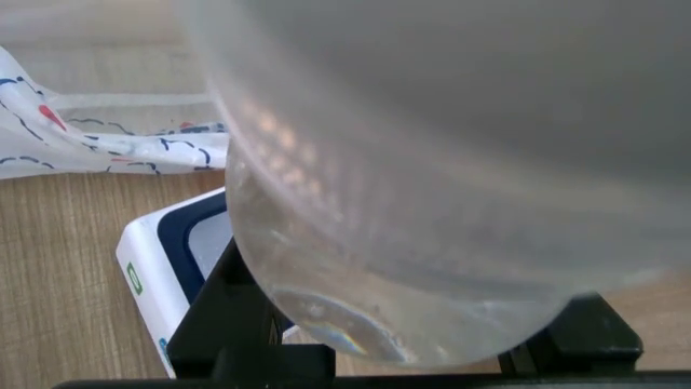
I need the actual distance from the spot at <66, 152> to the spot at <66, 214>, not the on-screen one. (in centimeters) 4.5 cm
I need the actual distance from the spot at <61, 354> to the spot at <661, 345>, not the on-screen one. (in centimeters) 46.2 cm
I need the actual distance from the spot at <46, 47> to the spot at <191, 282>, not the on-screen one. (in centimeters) 19.4 cm
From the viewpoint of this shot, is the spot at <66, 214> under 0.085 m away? no
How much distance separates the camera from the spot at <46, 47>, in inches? 9.2 in
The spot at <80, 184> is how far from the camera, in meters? 0.216 m
